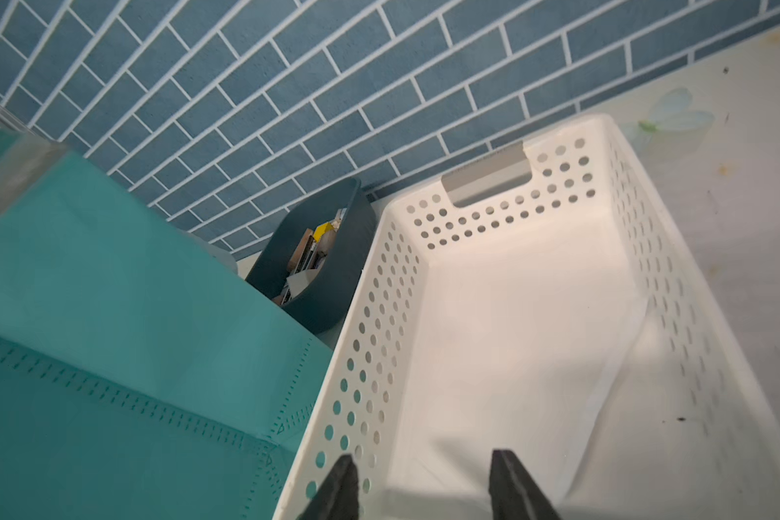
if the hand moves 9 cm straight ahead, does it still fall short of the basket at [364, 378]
yes
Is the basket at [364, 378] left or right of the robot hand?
left
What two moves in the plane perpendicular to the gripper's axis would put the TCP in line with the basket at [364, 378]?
left: 4.3 cm, then down: 9.3 cm
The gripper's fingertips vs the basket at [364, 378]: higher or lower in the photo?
lower
